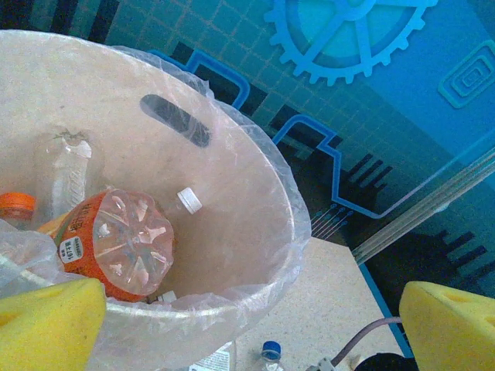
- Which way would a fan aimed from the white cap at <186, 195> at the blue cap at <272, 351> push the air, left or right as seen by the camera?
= right
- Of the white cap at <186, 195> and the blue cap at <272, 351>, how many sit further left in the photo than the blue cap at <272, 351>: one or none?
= one
